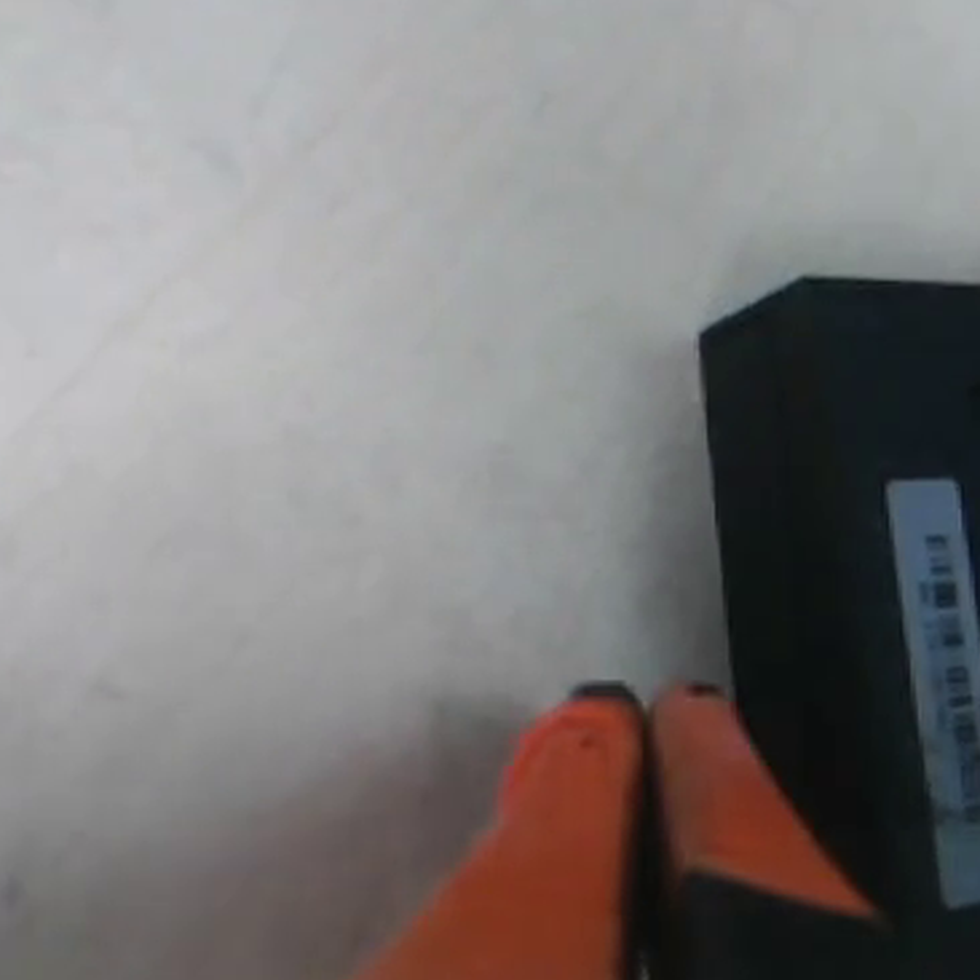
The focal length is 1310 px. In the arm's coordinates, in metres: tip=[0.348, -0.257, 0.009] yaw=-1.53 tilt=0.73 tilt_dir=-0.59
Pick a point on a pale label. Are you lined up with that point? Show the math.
Pale label: pixel (954, 689)
Where the gripper would land if it went straight down: (602, 773)
Offset right in the picture ~ 0.022 m
Offset up in the picture ~ 0.008 m
Picture right, in the arm's axes = (cos(yaw), sin(yaw)) = (cos(-1.53), sin(-1.53)) = (0.041, -0.999)
Picture up, in the arm's axes = (-sin(yaw), cos(yaw)) = (0.999, 0.041)
Move = offset right * picture right + offset up * picture up = 0.022 * (0.041, -0.999) + 0.008 * (0.999, 0.041) = (0.009, -0.022) m
Goal = tip + move = (0.348, -0.257) + (0.009, -0.022) = (0.357, -0.279) m
Distance to move = sqrt(0.009**2 + (-0.022)**2) = 0.024 m
Lined up (within 0.02 m)? 0.024 >= 0.02, so no
